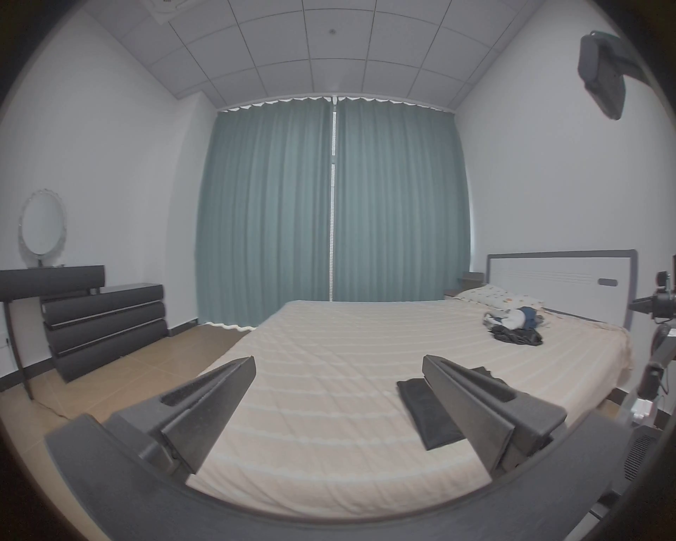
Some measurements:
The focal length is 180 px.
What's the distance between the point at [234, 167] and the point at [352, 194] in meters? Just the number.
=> 1.44
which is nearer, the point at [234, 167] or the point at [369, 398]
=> point at [369, 398]
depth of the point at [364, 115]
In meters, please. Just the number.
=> 1.82
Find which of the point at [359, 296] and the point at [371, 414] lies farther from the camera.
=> point at [359, 296]
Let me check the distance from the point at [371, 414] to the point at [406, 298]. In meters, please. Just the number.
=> 1.73
